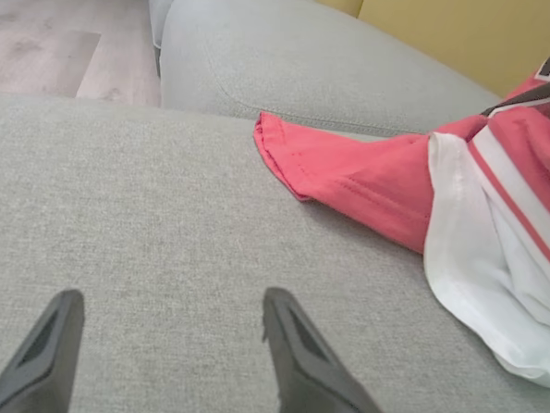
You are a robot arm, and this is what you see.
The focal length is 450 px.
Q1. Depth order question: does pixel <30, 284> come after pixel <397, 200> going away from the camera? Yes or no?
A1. No

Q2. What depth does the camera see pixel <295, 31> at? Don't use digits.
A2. Ninety-three centimetres

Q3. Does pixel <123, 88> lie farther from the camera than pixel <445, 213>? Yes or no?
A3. Yes

